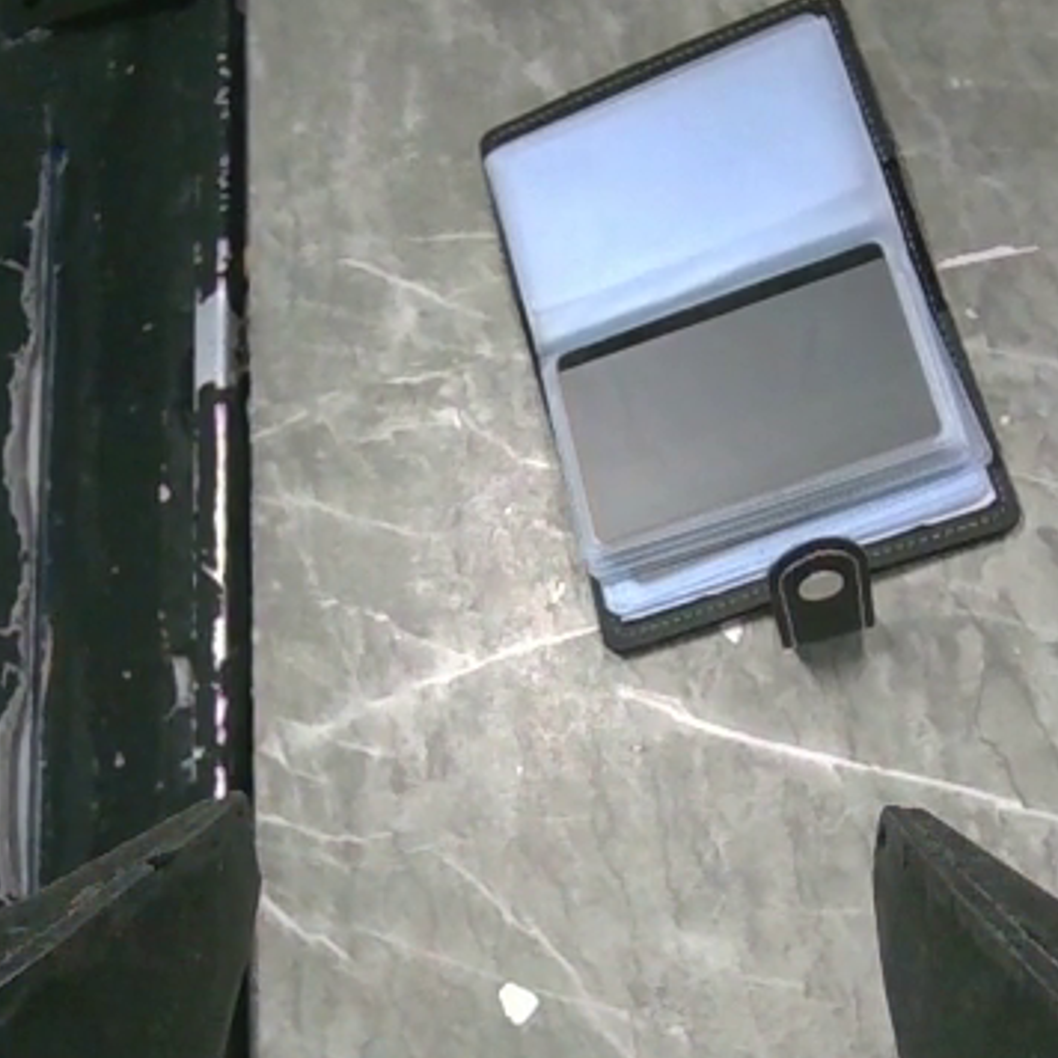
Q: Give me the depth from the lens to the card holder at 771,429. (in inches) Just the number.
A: 12.2
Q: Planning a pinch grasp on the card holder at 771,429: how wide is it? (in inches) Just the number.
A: 3.9
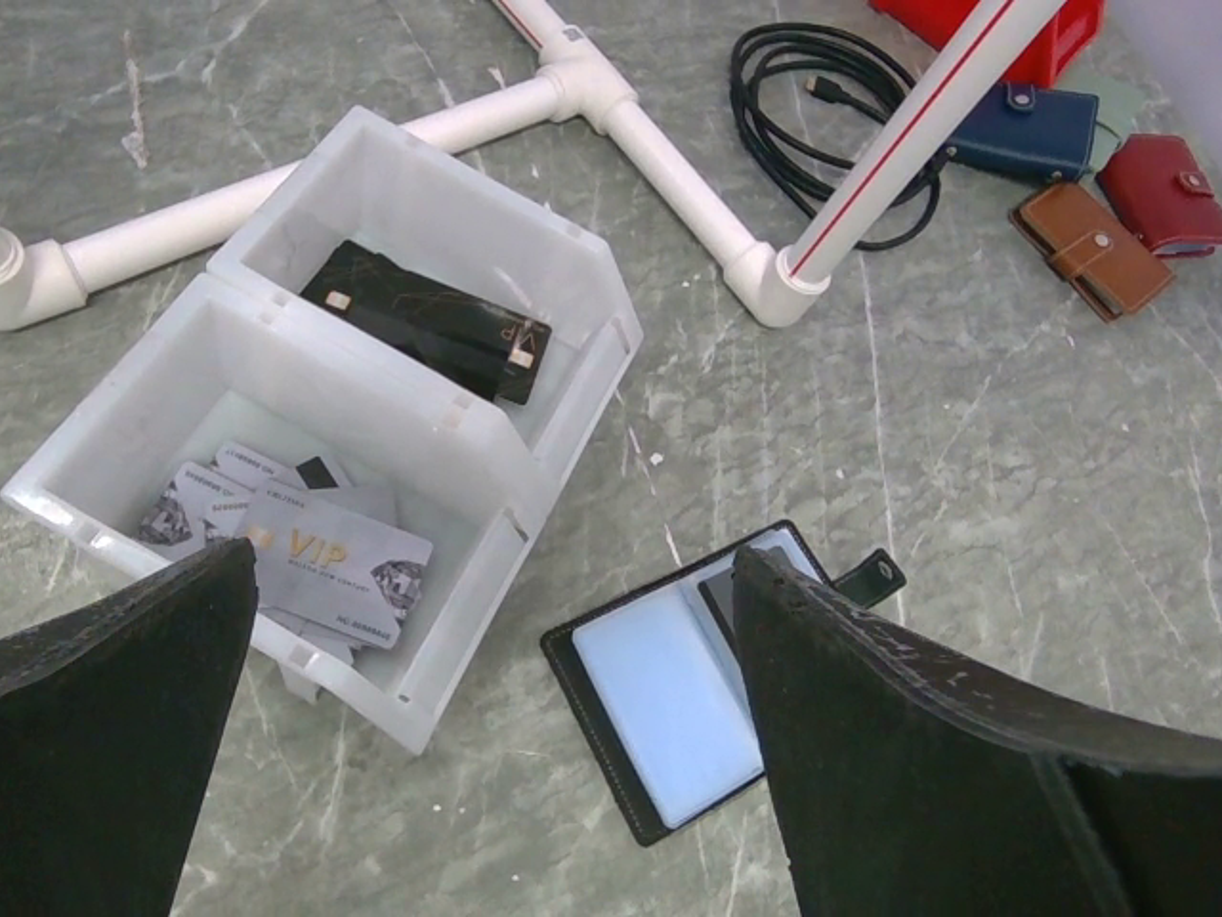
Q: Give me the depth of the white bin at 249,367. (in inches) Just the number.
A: 14.9
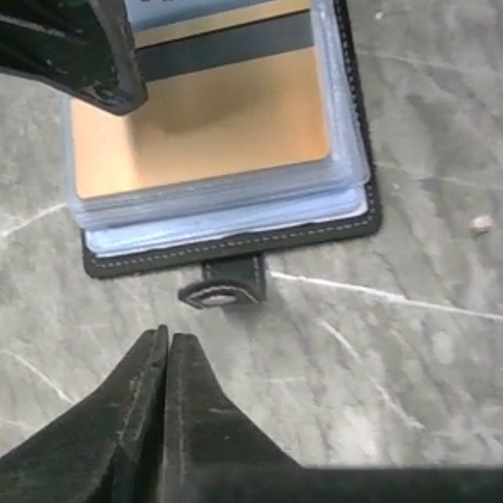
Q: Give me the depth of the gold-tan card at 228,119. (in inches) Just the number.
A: 9.3
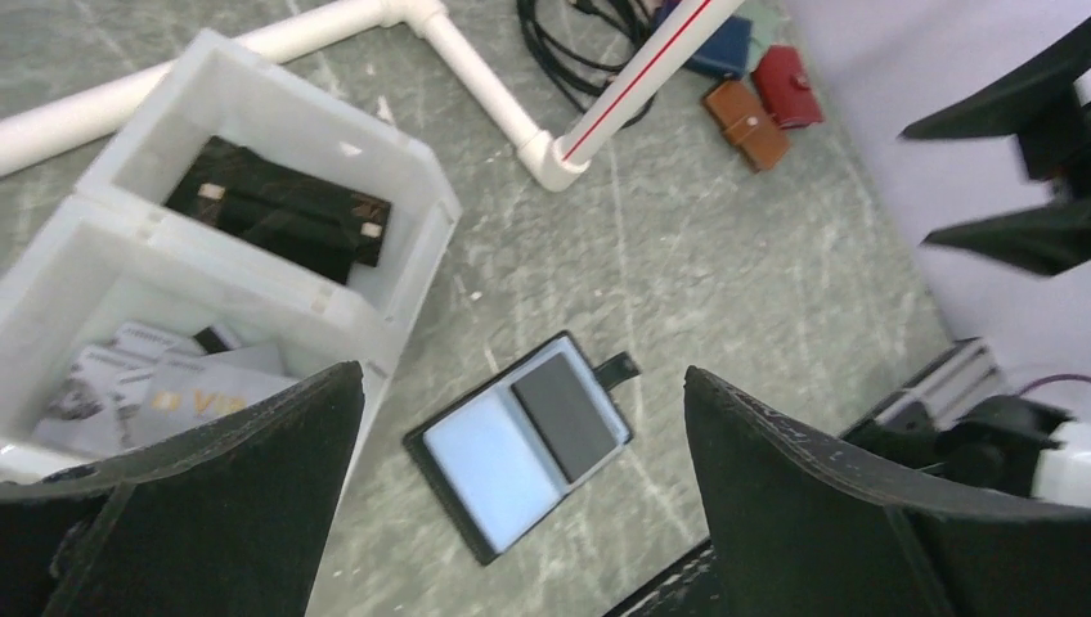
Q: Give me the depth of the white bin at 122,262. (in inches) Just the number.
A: 11.8
